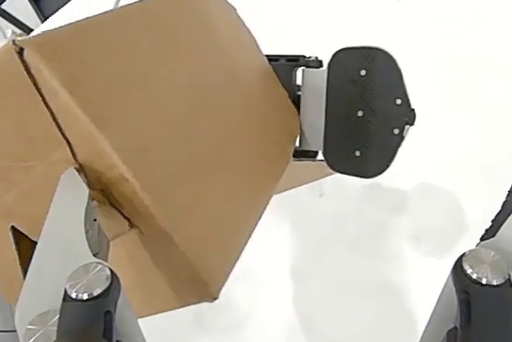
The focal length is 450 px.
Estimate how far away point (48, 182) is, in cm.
12.6
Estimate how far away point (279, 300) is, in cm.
37.2
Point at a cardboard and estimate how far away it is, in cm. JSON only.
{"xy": [160, 95], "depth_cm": 14.1}
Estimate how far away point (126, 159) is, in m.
0.122
